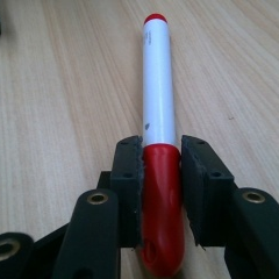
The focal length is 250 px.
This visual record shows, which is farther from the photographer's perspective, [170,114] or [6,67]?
[6,67]

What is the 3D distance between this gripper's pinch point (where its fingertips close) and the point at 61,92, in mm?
65

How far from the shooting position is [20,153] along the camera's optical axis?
11.8 centimetres

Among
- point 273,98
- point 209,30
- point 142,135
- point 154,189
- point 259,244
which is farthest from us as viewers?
point 209,30

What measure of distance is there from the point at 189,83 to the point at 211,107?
0.063ft

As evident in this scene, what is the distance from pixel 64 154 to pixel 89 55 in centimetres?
6.6

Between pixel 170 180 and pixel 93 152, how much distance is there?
0.045m

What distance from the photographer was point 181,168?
0.092 metres

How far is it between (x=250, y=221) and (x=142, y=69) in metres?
0.106

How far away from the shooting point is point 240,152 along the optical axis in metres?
0.117

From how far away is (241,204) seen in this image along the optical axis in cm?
6.3

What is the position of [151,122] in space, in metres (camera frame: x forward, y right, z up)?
(0.100, 0.005, 0.007)

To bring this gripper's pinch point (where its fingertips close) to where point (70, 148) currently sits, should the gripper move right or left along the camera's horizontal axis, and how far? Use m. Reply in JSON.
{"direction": "left", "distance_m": 0.042}

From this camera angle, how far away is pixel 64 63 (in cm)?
14.7

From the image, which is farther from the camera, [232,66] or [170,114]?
[232,66]

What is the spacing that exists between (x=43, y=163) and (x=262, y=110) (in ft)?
0.363

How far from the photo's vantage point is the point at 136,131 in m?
0.120

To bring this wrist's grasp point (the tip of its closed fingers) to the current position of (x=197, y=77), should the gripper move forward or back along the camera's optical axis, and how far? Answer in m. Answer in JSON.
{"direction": "forward", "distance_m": 0.028}

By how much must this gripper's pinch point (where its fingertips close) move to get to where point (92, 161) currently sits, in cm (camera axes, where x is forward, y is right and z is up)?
(0.4, -3.1, -0.3)

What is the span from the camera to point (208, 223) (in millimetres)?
73

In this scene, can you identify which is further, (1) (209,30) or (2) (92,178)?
(1) (209,30)

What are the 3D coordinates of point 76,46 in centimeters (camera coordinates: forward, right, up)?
(15.4, -3.9, 5.7)

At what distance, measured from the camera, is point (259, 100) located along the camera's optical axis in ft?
0.432

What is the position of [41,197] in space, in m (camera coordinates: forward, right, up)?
(0.108, -0.042, -0.025)

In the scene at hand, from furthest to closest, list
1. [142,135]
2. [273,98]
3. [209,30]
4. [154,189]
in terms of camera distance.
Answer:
[209,30] > [273,98] > [142,135] > [154,189]

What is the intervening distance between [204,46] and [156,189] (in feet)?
0.341

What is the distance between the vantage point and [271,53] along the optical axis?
148 mm
